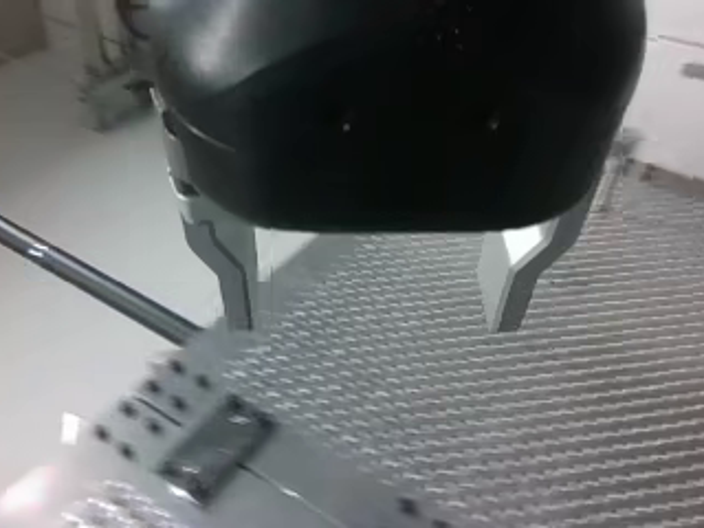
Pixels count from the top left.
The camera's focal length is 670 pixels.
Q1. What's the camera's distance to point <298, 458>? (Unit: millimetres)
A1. 544 mm from the camera.

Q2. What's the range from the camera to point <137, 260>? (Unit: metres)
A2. About 1.811 m from the camera.

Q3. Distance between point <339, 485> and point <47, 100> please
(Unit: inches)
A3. Roughly 95.1 in.

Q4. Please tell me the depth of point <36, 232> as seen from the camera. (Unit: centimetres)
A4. Point <36, 232> sits about 188.2 cm away.

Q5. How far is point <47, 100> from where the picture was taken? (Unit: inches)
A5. I'd say 98.6 in.

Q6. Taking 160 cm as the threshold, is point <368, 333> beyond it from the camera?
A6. no

